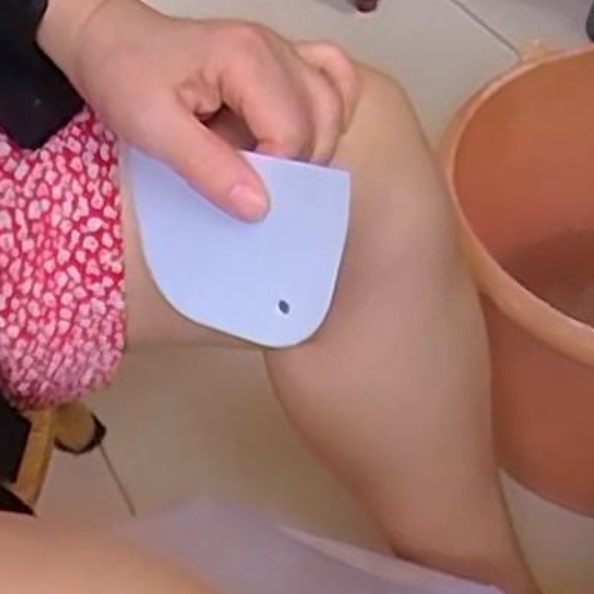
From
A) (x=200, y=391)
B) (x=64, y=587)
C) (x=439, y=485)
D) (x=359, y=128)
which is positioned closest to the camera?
(x=64, y=587)

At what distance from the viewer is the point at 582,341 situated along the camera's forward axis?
1.811ft

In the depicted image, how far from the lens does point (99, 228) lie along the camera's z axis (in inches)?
16.73

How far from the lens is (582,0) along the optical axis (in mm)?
1092

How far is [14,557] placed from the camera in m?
0.28

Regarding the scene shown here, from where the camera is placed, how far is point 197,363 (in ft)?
2.31

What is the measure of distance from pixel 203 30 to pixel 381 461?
24.8 cm

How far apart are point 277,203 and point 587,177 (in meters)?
0.46

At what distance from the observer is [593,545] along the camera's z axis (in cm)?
74.4

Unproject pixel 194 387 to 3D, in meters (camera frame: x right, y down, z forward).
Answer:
(-0.073, 0.065, 0.705)

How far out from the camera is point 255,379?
69.0 centimetres

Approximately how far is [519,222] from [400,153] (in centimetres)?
39.8

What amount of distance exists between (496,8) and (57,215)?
2.755 ft

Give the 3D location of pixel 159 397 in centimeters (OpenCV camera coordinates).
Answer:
(-10.0, 7.3, 71.4)

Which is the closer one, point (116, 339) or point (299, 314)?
point (299, 314)

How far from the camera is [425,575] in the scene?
21.75 inches

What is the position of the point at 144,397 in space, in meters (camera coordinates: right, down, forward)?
(-0.112, 0.074, 0.718)

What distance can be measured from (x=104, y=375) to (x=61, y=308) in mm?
64

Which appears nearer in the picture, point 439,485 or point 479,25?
point 439,485

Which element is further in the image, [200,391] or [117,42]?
[200,391]

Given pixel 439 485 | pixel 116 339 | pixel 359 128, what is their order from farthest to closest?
1. pixel 439 485
2. pixel 116 339
3. pixel 359 128

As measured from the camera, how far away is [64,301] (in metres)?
0.45

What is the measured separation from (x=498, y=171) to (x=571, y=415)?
0.21 meters
